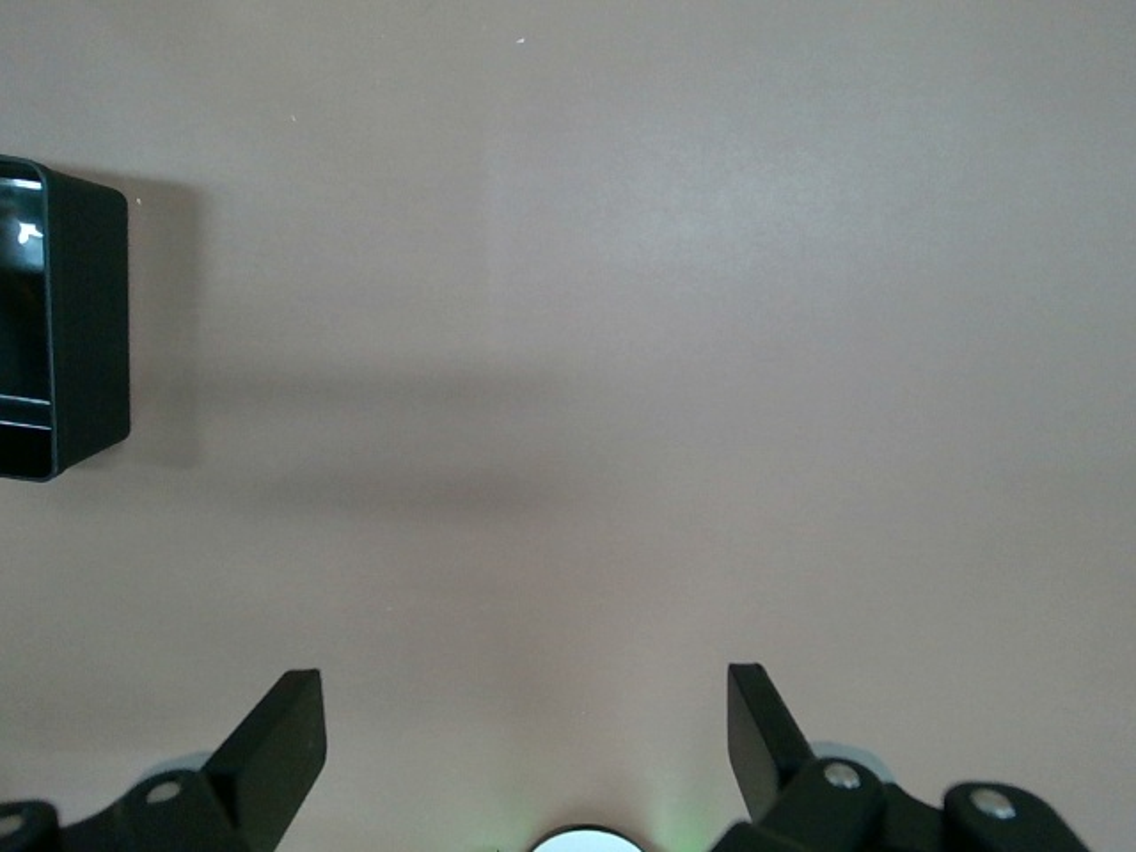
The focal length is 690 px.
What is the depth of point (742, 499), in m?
0.623
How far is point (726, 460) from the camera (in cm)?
61.6
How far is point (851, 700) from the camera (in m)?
0.664
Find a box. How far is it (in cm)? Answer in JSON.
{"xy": [80, 320], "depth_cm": 53.8}
